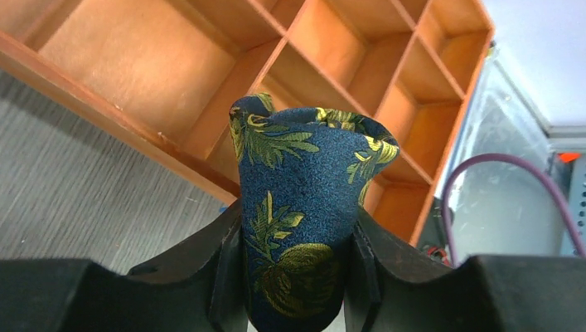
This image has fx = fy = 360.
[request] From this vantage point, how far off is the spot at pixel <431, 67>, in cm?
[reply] 28.2 centimeters
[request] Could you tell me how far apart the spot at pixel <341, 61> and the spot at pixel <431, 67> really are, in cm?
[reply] 7.4 centimeters
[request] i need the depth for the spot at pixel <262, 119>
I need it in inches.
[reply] 3.9 inches
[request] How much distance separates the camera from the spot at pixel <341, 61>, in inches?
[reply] 10.8 inches
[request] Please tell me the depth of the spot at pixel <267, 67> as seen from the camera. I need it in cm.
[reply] 18.7 centimeters
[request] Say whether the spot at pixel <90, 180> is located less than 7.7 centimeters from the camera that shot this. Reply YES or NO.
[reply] NO
